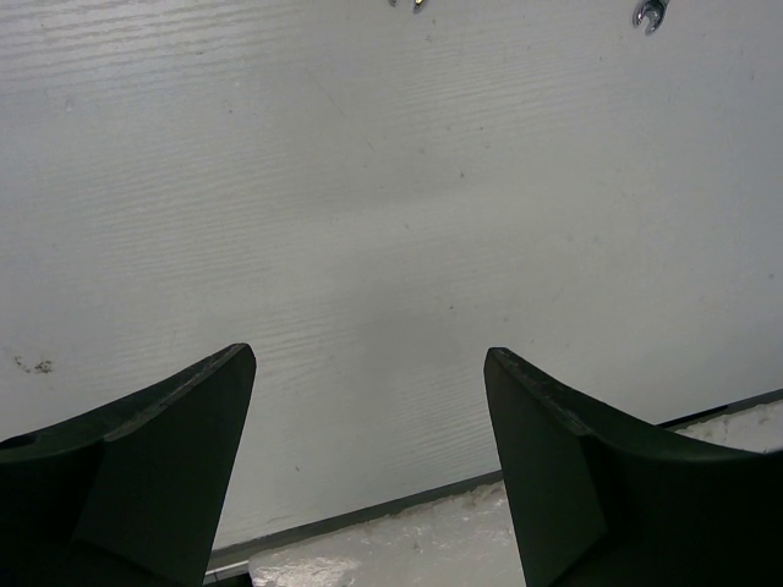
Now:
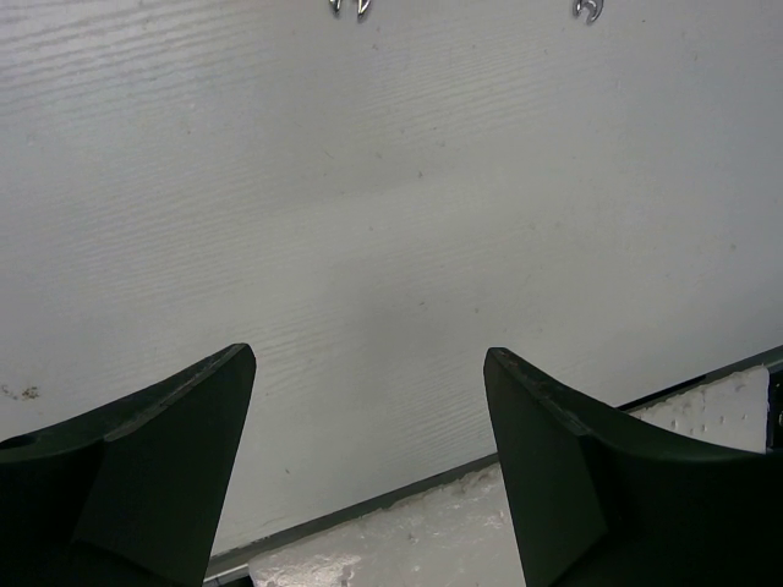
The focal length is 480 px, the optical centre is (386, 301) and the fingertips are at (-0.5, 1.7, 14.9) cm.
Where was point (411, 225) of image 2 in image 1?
[448, 226]
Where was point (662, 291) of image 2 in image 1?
[694, 315]
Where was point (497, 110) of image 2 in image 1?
[546, 115]
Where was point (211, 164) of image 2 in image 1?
[250, 146]
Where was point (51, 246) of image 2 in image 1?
[79, 217]
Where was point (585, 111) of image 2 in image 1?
[635, 124]
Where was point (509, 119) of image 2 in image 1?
[557, 124]
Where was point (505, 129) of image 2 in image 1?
[553, 134]
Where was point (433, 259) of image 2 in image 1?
[467, 263]
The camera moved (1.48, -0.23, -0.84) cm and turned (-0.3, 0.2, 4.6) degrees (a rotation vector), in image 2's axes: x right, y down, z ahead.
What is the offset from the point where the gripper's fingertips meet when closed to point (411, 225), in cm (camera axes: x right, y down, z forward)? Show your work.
Match in image 1: (448, 226)
Lens distortion: small
Without the rotation = (448, 226) rotated by (0.3, -0.2, -4.6) degrees = (440, 219)
Parallax in x = 440 - 411 = 29 px
Pixels from centre = 440 - 386 = 54 px
Depth = (focal length × move right - pixels from centre × move ahead) / parallax = (480 × 1.48 - 54 × (-0.84)) / 29 = (710.4 - (-45.36)) / 29 = 755.76 / 29 = 26.1 cm
Right of the camera = (x - centre x) × depth / focal length = (411 - 386) × 26.1 / 480 = 1.4 cm
Down from the camera = (y - centre y) × depth / focal length = (225 - 301) × 26.1 / 480 = -4.1 cm
From the fingertips = (right, down, depth) - fingertips = (1.4, -4.1, 26.1) - (-0.5, 1.7, 14.9) = (1.9, -5.8, 11.2) cm
Would the fingertips close on that exact spot? no
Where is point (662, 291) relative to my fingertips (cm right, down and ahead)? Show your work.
Match in image 1: (694, 315)
Lens distortion: small
Without the rotation = (694, 315) rotated by (0.3, -0.2, -4.6) degrees = (692, 288)
Parallax in x = 692 - 662 = 30 px
Pixels from centre = 692 - 386 = 306 px
Depth = (focal length × move right - pixels from centre × move ahead) / parallax = (480 × 1.48 - 306 × (-0.84)) / 30 = (710.4 - (-257.04)) / 30 = 967.44 / 30 = 32.2 cm
Right of the camera ≈ 18.7 cm
Down from the camera ≈ -0.7 cm
From the fingertips = (right, down, depth) - fingertips = (18.7, -0.7, 32.2) - (-0.5, 1.7, 14.9) = (19.2, -2.4, 17.3) cm
Would the fingertips close on that exact spot? no
